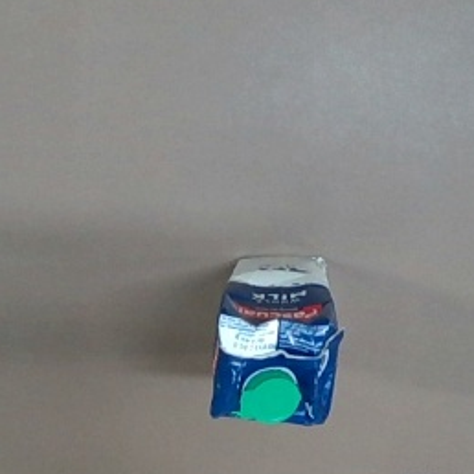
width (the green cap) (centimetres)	3
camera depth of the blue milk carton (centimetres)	40
